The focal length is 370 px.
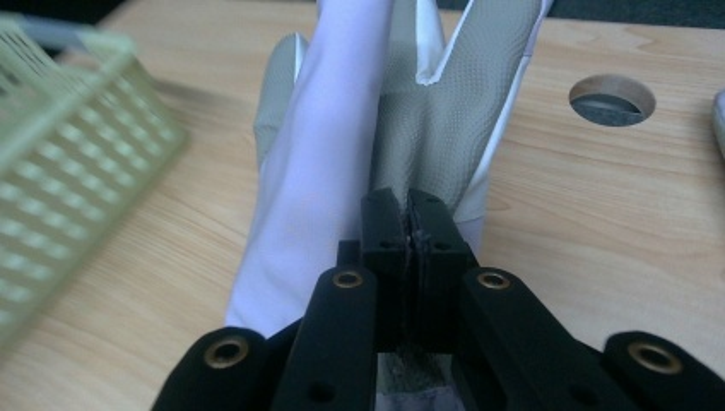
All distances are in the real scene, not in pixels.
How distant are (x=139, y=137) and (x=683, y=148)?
346 millimetres

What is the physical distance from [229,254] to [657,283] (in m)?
0.23

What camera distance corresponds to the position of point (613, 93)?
0.835 ft

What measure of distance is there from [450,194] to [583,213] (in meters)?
0.11

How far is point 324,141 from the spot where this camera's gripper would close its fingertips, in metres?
0.04

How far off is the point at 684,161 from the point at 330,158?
213 mm

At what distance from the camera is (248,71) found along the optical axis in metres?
0.34

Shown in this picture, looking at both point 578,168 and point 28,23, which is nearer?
point 578,168

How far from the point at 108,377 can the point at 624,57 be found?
390 millimetres

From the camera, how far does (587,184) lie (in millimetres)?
215

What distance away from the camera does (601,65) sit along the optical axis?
0.26 meters

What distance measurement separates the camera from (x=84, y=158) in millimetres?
229

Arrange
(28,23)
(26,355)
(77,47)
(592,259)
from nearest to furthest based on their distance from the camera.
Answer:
(592,259) < (26,355) < (77,47) < (28,23)

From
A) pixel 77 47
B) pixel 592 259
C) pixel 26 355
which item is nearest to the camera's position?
pixel 592 259

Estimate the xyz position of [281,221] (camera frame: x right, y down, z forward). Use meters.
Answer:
(-0.027, 0.006, 0.127)

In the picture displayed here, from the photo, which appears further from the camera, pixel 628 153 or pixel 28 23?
pixel 28 23

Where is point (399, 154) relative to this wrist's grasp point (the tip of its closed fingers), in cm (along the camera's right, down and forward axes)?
(0.5, -2.6, 2.9)

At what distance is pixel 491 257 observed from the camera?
20.1 centimetres

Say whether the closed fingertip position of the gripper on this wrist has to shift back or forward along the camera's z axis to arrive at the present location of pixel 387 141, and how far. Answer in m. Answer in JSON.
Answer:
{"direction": "forward", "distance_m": 0.030}

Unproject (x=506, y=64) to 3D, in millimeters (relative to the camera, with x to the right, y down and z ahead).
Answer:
(51, -49, 130)

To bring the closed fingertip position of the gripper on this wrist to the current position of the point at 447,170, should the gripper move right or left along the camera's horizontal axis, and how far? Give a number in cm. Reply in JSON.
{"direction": "right", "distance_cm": 2.4}

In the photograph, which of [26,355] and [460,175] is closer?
[460,175]

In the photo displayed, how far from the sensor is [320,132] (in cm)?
12.7

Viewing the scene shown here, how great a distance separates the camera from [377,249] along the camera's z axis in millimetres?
79

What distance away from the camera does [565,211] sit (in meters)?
0.21

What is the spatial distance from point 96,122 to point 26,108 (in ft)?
0.65

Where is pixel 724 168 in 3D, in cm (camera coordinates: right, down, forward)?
(20.0, -2.0, 20.4)
